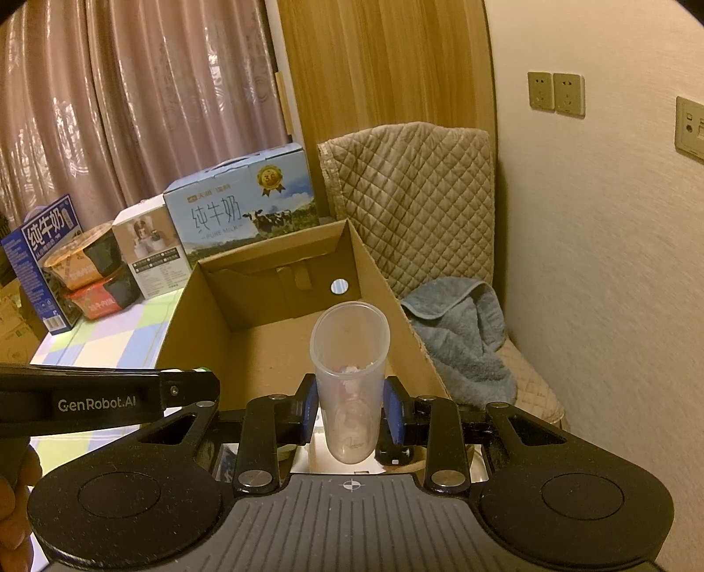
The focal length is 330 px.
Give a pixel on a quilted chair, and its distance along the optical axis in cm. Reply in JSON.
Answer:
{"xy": [418, 198], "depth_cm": 73.2}

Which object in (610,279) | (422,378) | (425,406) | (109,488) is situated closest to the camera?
(109,488)

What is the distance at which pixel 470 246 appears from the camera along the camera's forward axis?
2.644 ft

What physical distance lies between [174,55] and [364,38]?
3.622ft

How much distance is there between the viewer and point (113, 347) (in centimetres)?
50.0

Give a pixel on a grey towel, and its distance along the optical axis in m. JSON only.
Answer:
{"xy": [462, 343], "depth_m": 0.708}

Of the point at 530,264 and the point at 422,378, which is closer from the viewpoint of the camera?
the point at 422,378

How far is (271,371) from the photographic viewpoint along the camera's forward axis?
40.4 cm

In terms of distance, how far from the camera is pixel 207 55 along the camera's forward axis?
1043mm

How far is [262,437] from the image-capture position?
73 millimetres

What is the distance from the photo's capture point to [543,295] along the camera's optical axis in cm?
75.8

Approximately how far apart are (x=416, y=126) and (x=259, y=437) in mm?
750

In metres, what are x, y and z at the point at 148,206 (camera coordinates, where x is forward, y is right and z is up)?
(0.535, -0.399, 0.193)

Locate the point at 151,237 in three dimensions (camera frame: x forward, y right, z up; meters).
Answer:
(0.547, -0.392, 0.131)

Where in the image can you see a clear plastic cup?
[349, 378]

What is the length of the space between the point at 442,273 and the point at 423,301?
98mm

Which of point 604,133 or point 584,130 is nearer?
point 604,133

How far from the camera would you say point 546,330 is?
771 millimetres

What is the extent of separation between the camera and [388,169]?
0.691 metres

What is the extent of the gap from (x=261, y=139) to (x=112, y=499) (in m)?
1.626
